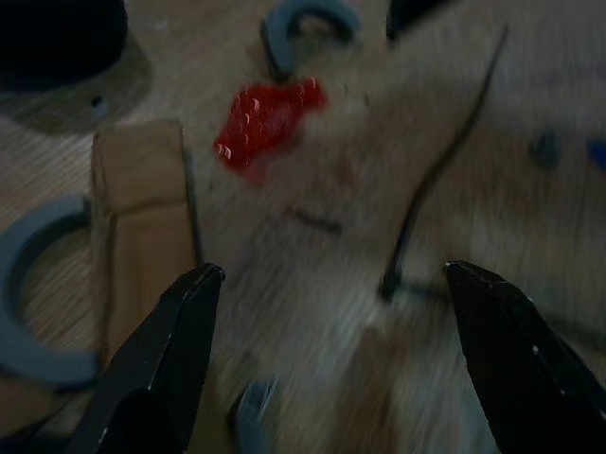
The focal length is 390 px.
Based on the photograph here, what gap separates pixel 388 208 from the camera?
0.17 meters

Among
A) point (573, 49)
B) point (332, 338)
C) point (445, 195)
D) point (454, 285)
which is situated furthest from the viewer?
point (573, 49)

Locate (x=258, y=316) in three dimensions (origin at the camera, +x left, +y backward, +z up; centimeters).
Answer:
(1.8, -14.2, -3.3)

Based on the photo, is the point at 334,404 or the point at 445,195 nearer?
the point at 334,404

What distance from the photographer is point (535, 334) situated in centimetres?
7.2

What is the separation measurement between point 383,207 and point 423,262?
0.03m

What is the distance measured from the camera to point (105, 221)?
144 mm

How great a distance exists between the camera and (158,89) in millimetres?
185

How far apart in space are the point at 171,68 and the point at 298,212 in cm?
10.0

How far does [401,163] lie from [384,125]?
24mm

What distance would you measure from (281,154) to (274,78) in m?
0.05

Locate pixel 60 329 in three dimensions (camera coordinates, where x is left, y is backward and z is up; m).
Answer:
(0.083, -0.129, -0.035)

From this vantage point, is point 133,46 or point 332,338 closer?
point 332,338

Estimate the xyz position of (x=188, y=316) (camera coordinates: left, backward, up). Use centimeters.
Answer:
(2.6, -8.5, -2.0)

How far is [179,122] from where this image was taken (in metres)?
0.17

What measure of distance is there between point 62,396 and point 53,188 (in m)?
0.08

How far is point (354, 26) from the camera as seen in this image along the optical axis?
0.22m

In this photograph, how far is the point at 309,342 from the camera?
14.0 centimetres

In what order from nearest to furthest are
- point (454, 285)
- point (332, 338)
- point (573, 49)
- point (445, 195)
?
point (454, 285) → point (332, 338) → point (445, 195) → point (573, 49)

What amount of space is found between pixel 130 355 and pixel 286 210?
10.1 cm

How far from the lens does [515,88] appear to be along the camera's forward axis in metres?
0.22

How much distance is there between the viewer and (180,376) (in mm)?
77

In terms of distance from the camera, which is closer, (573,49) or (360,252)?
(360,252)
